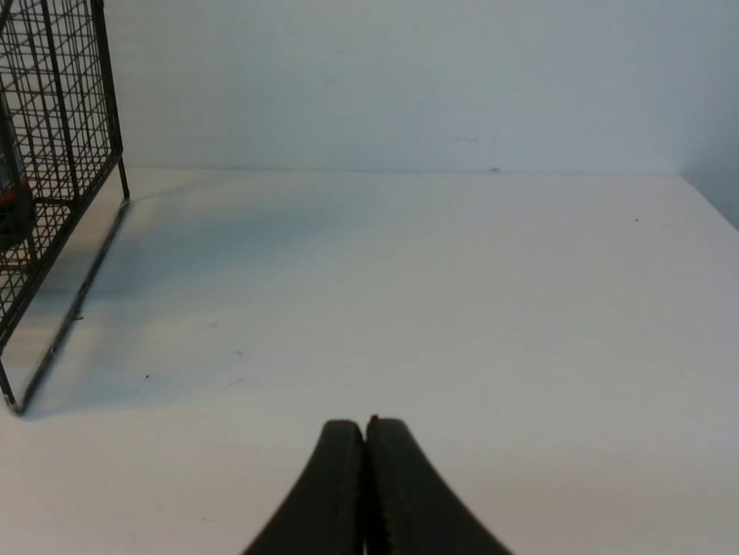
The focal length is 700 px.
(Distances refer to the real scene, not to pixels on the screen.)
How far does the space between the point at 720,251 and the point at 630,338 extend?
5.62 inches

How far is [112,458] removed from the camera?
0.32 m

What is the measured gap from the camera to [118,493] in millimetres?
305

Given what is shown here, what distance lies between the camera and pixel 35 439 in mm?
325

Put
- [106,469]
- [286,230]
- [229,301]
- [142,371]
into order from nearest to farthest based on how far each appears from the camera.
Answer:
[106,469] → [142,371] → [229,301] → [286,230]

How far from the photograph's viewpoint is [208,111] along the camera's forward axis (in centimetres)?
55.3

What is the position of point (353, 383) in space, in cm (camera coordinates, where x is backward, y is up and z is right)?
(-37.6, -5.7, -0.9)

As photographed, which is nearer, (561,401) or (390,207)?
(561,401)

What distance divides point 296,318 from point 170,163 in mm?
233

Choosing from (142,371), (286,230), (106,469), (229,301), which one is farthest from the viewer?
(286,230)

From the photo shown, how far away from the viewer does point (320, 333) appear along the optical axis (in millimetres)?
408

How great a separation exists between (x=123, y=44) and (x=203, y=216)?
144mm

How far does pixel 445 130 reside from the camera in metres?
0.57

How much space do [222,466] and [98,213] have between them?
25.9 cm

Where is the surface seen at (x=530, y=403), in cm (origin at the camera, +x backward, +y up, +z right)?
(-37.4, -6.6, 8.4)

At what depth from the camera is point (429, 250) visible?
0.49 meters

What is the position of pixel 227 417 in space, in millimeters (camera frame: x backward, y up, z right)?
(-348, -71, -72)

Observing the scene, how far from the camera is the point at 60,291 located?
0.42 meters

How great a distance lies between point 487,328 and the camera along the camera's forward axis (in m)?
0.42

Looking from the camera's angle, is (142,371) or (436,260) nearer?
(142,371)

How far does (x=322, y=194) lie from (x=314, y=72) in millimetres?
94

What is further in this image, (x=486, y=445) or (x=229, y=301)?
(x=229, y=301)

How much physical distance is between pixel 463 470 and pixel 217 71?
0.36 m
